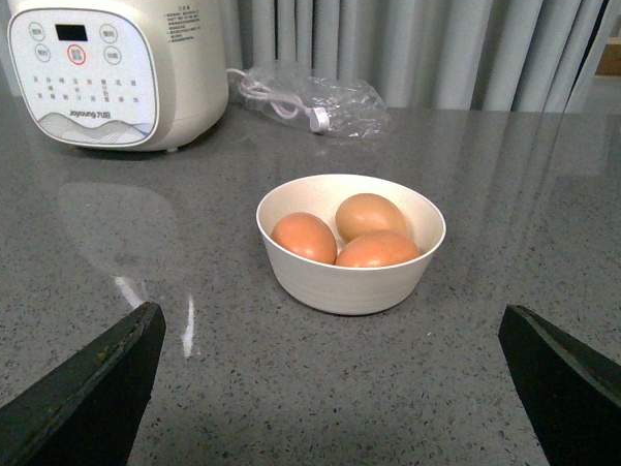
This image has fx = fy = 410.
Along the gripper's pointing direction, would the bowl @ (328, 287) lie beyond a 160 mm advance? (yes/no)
No
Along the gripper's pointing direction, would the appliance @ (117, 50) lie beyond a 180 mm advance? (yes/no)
Yes
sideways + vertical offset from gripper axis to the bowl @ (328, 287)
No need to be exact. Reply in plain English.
Aligning the claw with the bowl @ (328, 287) in the gripper's own frame takes 1 cm right and 8 cm down.
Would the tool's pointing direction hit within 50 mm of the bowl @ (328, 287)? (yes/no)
No
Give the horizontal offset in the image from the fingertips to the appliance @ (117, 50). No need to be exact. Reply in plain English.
To line the gripper up with the appliance @ (117, 50), it needs to move 17 cm left.
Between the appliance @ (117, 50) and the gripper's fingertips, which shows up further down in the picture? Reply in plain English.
In the picture, the gripper's fingertips appear further down.
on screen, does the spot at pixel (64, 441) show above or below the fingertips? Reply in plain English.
The spot at pixel (64, 441) appears below the fingertips in the 2D image.
